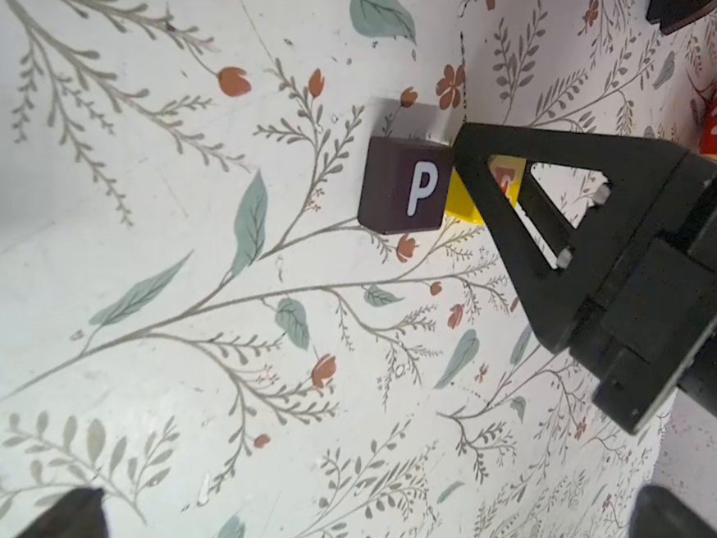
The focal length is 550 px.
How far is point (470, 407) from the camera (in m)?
0.28
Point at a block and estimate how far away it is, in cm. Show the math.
Location: (406, 185)
Endpoints: (399, 233), (413, 139)
Apparent size = sqrt((413 - 399)**2 + (233 - 139)**2) = 95 px
True size ~ 3.0 cm
Distance = focal length * true size / apparent size = 550 * 3.0 / 95 = 17.4 cm
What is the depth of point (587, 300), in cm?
16.3
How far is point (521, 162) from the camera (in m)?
0.22
